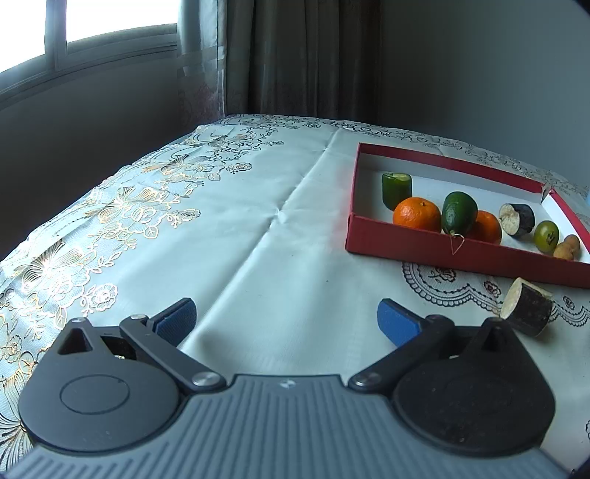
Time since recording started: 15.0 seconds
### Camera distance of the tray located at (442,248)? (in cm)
18.3cm.

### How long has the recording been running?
The recording has been running for 15.0 seconds.

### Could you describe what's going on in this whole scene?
A dark gripper with two blue-tipped fingers reaches over a table covered in a pale cloth with floral patterns. To the right, a red-rimmed box with a white inside holds several fruits and vegetables, and a cut piece with dark skin lies on the cloth beside it. Behind the table are a dark curtain, a plain grey wall and a bright window.

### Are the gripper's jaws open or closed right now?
Open

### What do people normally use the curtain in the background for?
Covering a window

